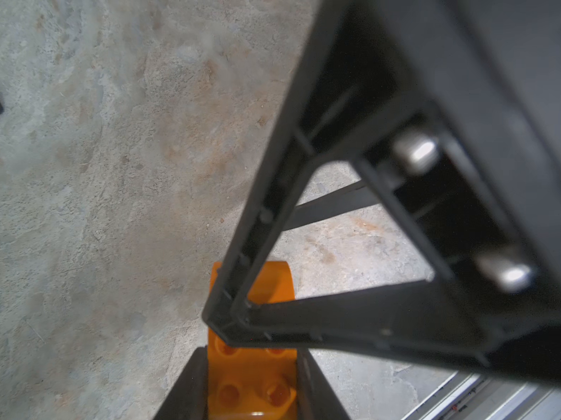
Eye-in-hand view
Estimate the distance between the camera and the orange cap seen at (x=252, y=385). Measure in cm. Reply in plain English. The range from the camera to the orange cap seen at (x=252, y=385) is 7.7 cm.
